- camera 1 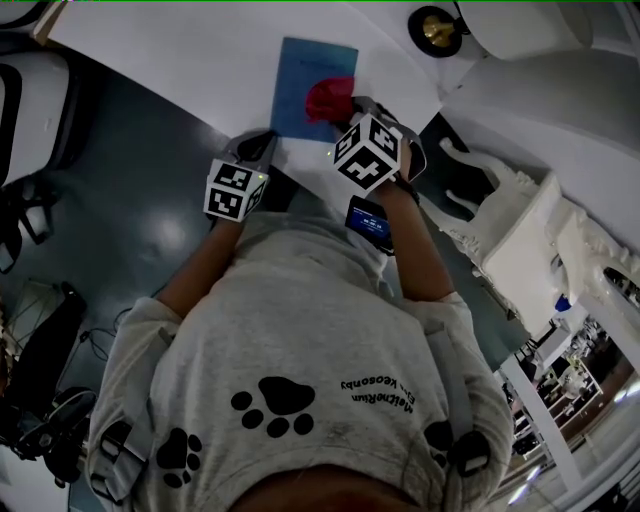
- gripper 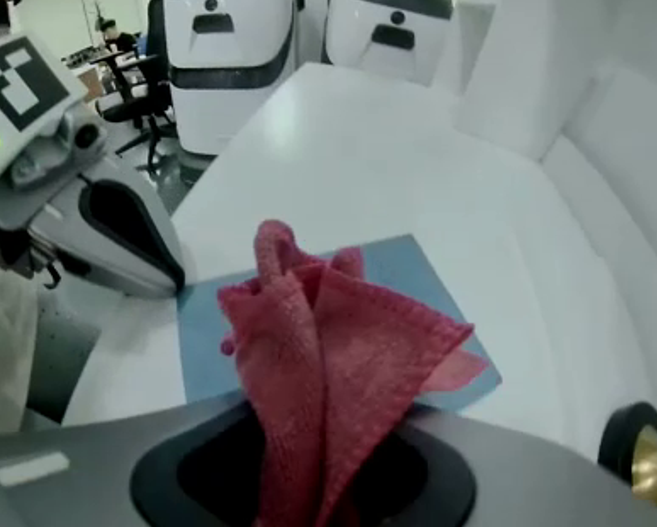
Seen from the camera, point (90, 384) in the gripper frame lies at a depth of thirteen centimetres.
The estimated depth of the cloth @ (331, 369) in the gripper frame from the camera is eight centimetres.
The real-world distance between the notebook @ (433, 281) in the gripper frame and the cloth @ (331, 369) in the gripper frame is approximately sixteen centimetres.
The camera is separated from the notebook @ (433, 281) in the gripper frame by twenty-one centimetres.
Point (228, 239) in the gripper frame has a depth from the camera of twenty-two centimetres.
